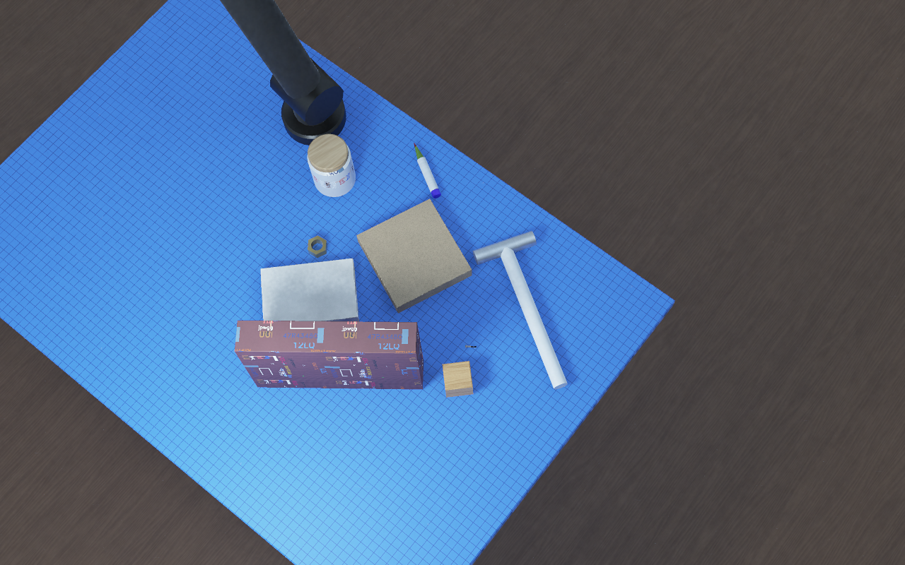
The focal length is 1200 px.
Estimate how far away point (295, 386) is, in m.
2.036
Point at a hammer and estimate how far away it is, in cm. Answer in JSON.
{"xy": [524, 297], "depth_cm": 206.4}
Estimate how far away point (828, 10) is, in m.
3.022
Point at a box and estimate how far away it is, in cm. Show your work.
Pixel: (414, 256)
Opposite edges: (377, 274), (451, 235)
Span in pixels = √((451 − 377)² + (274 − 235)²) = 84 px
Actual span ≈ 14.8 cm
Depth = focal length × actual span ÷ span in pixels = 1200 × 14.8 ÷ 84 = 211.4 cm
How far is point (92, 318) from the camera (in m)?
2.100
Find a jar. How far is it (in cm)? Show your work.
Pixel: (331, 165)
Opposite edges: (322, 134), (340, 194)
Span in pixels = √((340 − 322)² + (194 − 134)²) = 63 px
Actual span ≈ 11.7 cm
Depth = focal length × actual span ÷ span in pixels = 1200 × 11.7 ÷ 63 = 222.9 cm
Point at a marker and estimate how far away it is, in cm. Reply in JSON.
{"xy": [427, 174], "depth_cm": 216.6}
